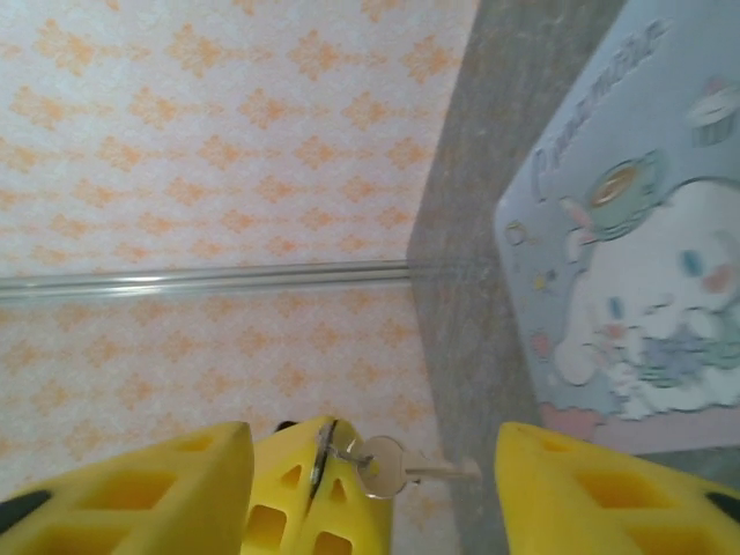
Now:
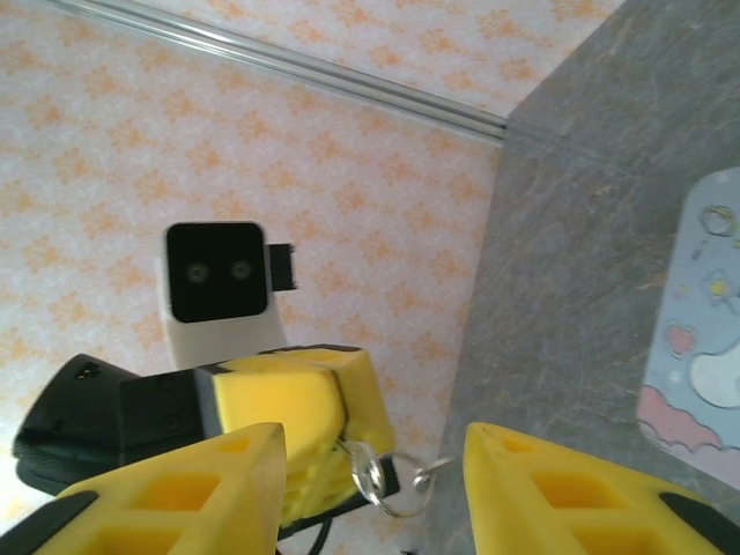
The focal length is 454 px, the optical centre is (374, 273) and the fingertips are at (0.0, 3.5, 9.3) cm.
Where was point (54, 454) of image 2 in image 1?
out of view
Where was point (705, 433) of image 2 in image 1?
[590, 415]
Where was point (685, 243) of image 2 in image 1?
[507, 262]
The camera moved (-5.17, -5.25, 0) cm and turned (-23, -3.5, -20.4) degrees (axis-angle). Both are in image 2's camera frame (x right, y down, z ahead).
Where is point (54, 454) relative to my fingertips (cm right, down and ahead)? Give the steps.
In image 1: out of view, so can't triangulate
Depth ≈ 21.1 cm
Right of the camera ≈ -15.1 cm
Down from the camera ≈ 8.5 cm
Offset = (right, down, depth) - fingertips = (-15.1, 8.5, 21.1) - (0.0, 3.5, 9.3) = (-15.1, 5.0, 11.8) cm
Would the fingertips close on that exact spot? no
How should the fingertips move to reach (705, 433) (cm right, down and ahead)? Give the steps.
In image 1: (590, 415)
Lens distortion: small
With the camera's turn undone = (590, 415) rotated by (23, 3.5, 20.4) degrees = (578, 301)
Disparity in y = 301 - 433 = -132 px
Pixels from centre = 301 - 273 = 28 px
Depth = (focal length × move down - pixels from centre × move ahead) / disparity = (454 × (-5.25) - 28 × 0) / (-132) = (-2383.5 - 0) / (-132) = -2383.5 / (-132) = 18.1 cm
Right of the camera ≈ 13.4 cm
Down from the camera ≈ 6.4 cm
Offset = (right, down, depth) - fingertips = (13.4, 6.4, 18.1) - (0.0, 3.5, 9.3) = (13.4, 2.9, 8.8) cm
Would the fingertips close on that exact spot? no
